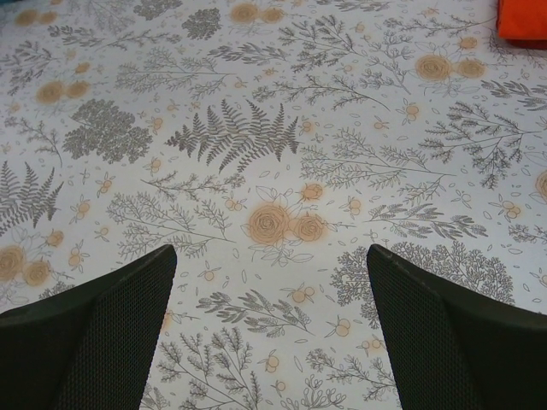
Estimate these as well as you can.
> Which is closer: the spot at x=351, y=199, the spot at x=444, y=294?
The spot at x=444, y=294.
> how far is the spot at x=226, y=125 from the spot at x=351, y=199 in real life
17.0 centimetres.
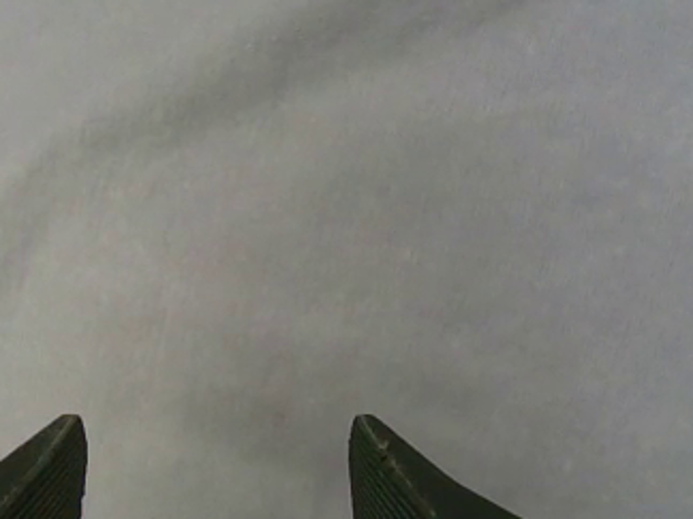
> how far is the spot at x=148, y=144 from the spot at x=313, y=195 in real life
4.2 centimetres.
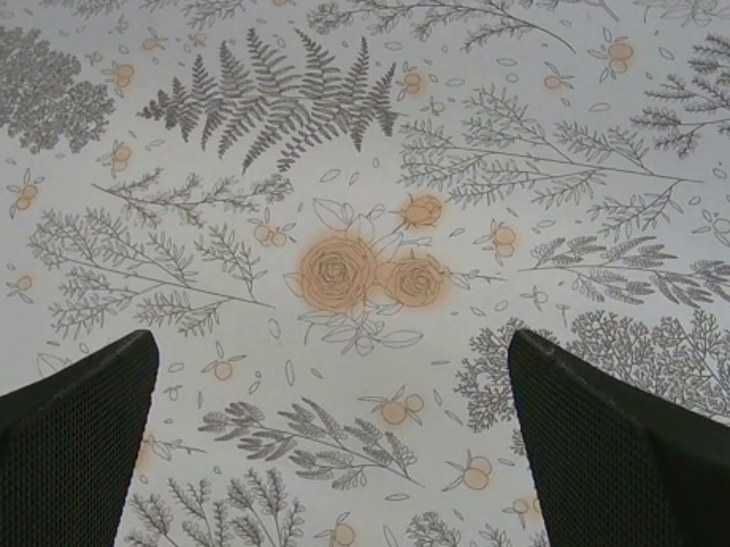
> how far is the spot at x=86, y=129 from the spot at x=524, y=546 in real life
33.4 centimetres.
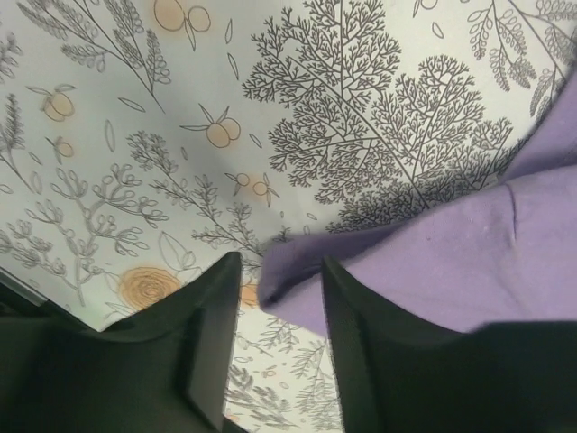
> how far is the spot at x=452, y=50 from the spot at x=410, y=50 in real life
1.5 centimetres.
